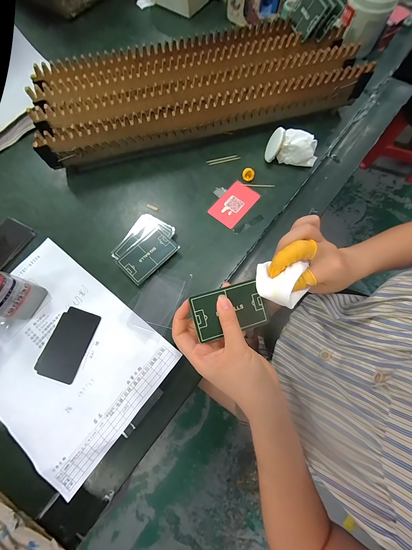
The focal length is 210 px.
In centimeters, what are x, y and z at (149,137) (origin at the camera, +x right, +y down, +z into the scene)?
(-9.9, -23.9, 36.8)

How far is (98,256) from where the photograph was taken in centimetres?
34.6

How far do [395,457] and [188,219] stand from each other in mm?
362

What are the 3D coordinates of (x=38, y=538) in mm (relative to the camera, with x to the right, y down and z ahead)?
(-185, 292, 234)

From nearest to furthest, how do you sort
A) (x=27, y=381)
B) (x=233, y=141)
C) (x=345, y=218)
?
1. (x=27, y=381)
2. (x=233, y=141)
3. (x=345, y=218)

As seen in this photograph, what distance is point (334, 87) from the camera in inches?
14.50

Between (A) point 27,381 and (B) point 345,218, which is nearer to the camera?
(A) point 27,381

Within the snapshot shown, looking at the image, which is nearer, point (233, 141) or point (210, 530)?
point (233, 141)

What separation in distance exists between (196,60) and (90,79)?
18.8 centimetres

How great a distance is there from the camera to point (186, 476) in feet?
2.925

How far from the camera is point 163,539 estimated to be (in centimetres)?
82.3

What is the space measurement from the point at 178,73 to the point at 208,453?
49.46 inches

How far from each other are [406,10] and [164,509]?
1725 mm

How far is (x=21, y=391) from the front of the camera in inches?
11.30

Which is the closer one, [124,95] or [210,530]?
[124,95]

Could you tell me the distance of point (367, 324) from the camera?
0.815 ft

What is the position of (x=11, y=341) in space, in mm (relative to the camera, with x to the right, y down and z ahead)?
(-284, 97, 309)

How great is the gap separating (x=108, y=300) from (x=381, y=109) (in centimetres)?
64.5

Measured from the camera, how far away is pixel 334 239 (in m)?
1.207

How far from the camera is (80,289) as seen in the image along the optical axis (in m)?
0.331

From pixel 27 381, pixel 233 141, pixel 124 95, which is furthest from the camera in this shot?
pixel 233 141

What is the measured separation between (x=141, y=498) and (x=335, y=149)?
1.335 meters

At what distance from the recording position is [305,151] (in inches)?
14.17
